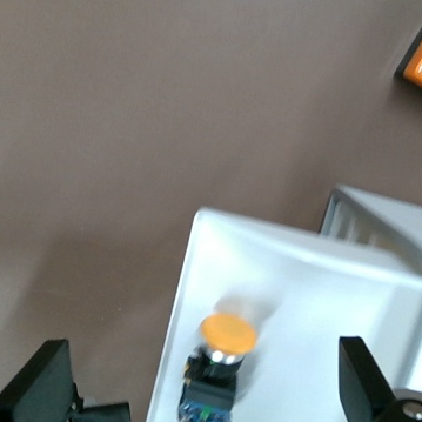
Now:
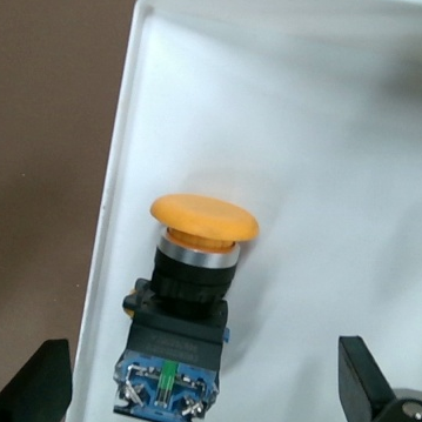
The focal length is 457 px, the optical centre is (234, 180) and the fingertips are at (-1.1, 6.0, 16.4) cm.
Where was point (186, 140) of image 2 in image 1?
[218, 285]
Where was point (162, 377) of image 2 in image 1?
[202, 413]
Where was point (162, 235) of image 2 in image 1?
[205, 343]
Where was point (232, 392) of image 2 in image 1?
[237, 416]
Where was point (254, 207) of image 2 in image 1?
[253, 320]
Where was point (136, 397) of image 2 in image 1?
out of view
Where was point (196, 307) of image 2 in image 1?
[221, 380]
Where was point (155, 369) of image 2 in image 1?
[198, 409]
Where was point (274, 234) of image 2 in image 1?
[264, 334]
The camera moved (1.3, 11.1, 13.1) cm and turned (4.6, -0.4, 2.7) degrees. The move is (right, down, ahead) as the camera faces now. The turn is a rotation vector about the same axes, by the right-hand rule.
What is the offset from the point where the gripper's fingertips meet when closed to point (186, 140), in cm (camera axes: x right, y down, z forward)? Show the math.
In image 1: (218, 285)
Lens distortion: small
Corrected for the turn = (218, 285) rotated by (-4.6, 0.4, -2.7) degrees = (227, 325)
Disparity in y = 325 - 140 = 185 px
Pixels from centre = 325 - 180 = 145 px
Depth = (focal length · move down - pixels from centre · move ahead) / disparity = (457 · 11.1 - 145 · 13.1) / 185 = (5072.7 - 1899.5) / 185 = 3173.2 / 185 = 17.2 cm
Right of the camera = (x - centre x) · depth / focal length = (186 - 234) · 17.2 / 457 = -1.8 cm
Down from the camera = (y - centre y) · depth / focal length = (140 - 180) · 17.2 / 457 = -1.5 cm
From the fingertips = (right, down, depth) - fingertips = (-1.8, -1.5, 17.2) - (-1.1, 6.0, 16.4) = (-0.7, -7.5, 0.8) cm
Would the fingertips close on that exact spot? no
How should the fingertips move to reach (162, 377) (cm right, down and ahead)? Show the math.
In image 1: (202, 413)
Lens distortion: small
Corrected for the turn = (202, 413) rotated by (-4.6, 0.4, -2.7) degrees = (216, 462)
Disparity in y = 462 - 377 = 85 px
Pixels from centre = 462 - 180 = 282 px
Depth = (focal length · move down - pixels from centre · move ahead) / disparity = (457 · 11.1 - 282 · 13.1) / 85 = (5072.7 - 3694.2) / 85 = 1378.5 / 85 = 16.2 cm
Right of the camera = (x - centre x) · depth / focal length = (162 - 234) · 16.2 / 457 = -2.6 cm
Down from the camera = (y - centre y) · depth / focal length = (377 - 180) · 16.2 / 457 = 7.0 cm
From the fingertips = (right, down, depth) - fingertips = (-2.6, 7.0, 16.2) - (-1.1, 6.0, 16.4) = (-1.5, 1.0, -0.2) cm
Would the fingertips close on that exact spot? maybe
